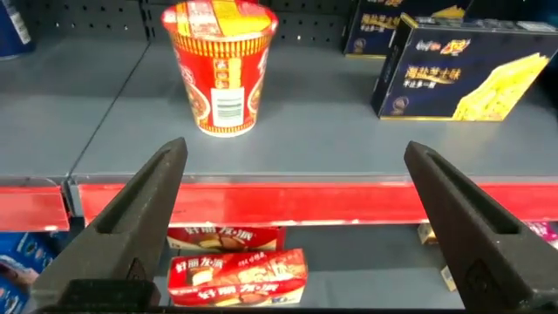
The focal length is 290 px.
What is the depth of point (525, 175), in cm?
27.7
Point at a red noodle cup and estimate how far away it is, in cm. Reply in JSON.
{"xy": [222, 64], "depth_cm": 23.5}
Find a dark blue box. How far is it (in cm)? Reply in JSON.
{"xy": [466, 70], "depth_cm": 29.5}
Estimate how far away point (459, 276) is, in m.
0.09
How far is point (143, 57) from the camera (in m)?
0.40
